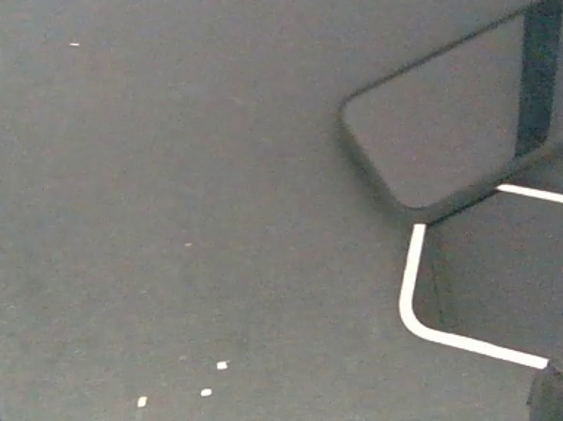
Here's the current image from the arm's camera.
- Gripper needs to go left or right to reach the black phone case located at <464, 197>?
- right
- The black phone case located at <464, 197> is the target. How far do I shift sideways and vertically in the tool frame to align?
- 9.4 cm right; 4.4 cm down
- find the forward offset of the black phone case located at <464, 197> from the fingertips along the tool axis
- 16.4 cm
